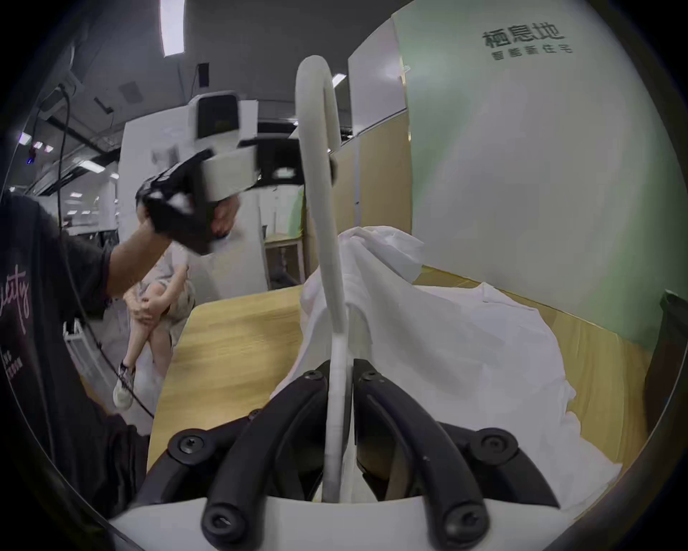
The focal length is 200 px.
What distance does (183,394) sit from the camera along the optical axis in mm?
196

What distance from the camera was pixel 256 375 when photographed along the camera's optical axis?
254mm

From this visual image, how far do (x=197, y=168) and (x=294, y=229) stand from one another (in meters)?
2.067

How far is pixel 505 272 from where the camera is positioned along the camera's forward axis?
1.518 ft

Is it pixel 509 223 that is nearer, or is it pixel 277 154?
pixel 277 154

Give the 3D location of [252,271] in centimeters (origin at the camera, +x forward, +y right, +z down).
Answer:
(146.3, -69.9, -3.4)

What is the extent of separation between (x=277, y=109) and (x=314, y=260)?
558.9 cm

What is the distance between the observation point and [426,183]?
65.6 cm

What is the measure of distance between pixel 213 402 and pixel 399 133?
1.004 m

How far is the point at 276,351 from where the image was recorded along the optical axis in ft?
1.024

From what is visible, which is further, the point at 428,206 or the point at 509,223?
the point at 428,206

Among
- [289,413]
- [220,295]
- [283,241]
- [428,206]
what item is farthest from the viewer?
[283,241]

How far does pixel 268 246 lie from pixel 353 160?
4.018ft

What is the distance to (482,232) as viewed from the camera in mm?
511

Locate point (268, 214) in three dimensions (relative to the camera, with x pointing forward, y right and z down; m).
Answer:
(2.829, -1.134, -0.917)

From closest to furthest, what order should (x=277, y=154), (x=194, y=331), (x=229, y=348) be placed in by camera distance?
1. (x=277, y=154)
2. (x=229, y=348)
3. (x=194, y=331)

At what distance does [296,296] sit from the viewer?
52.6cm

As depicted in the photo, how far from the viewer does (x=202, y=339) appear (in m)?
0.331

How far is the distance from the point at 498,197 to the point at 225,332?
0.758 metres

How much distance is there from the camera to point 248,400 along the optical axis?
0.688 ft

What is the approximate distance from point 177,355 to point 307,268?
1.834m

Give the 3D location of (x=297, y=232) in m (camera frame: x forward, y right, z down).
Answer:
(2.052, -0.483, -0.448)

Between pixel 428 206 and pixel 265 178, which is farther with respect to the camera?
pixel 428 206
